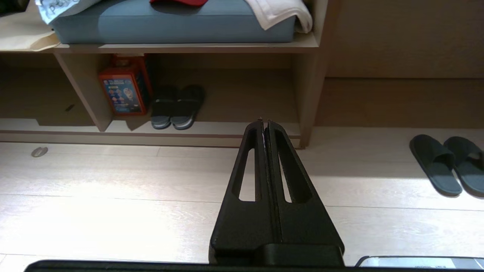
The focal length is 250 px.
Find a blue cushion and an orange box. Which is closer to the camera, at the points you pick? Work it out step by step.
Blue cushion: at (120, 21), depth ≈ 69.4 cm
Orange box: at (121, 79), depth ≈ 93.5 cm
Depths: 69.4 < 93.5
Closer: blue cushion
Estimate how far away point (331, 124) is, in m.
1.083
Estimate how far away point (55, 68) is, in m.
1.329
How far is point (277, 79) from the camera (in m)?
1.205
